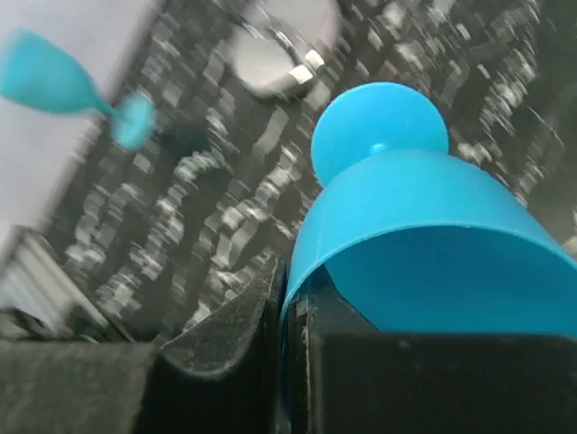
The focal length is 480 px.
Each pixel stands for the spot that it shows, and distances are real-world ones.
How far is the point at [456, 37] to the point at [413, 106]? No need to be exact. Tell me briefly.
Just about 22 cm.

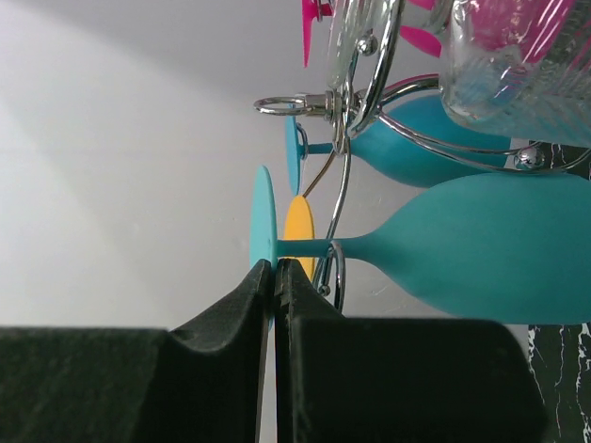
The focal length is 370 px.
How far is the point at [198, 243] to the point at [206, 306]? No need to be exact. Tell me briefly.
Just about 9 cm.

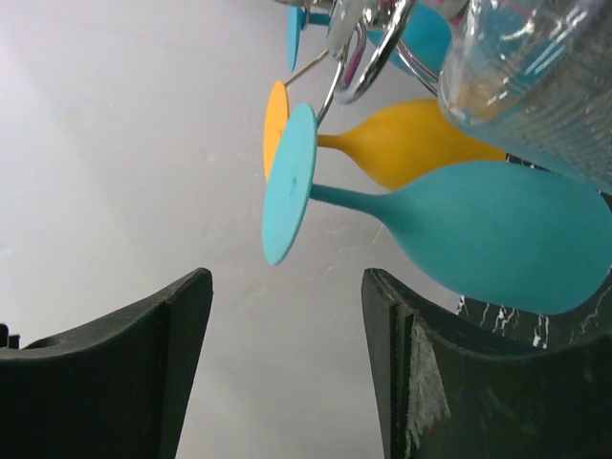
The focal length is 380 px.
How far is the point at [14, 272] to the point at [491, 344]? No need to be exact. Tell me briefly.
Just about 64 cm.

